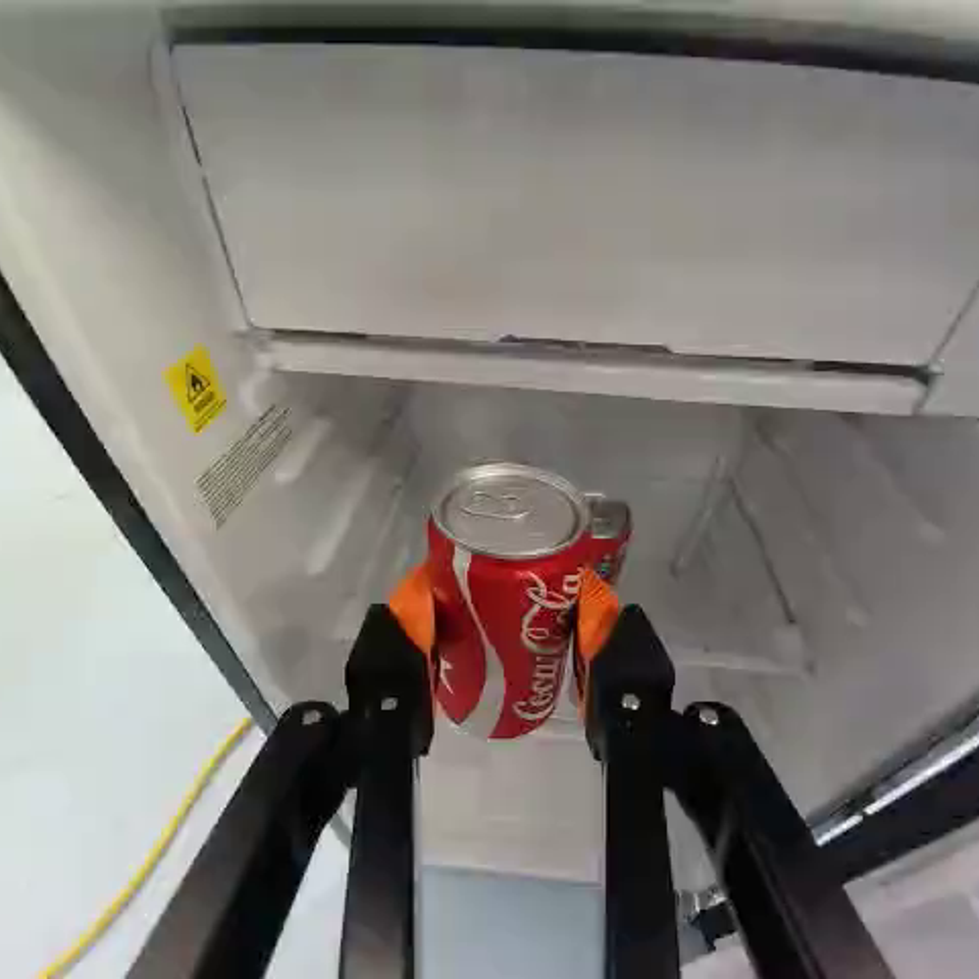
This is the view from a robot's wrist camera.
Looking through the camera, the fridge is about 21 centimeters away.
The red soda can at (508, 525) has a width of 5 centimeters.
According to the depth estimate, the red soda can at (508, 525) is 17 centimeters from the camera.
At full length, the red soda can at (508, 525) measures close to 11 centimeters.
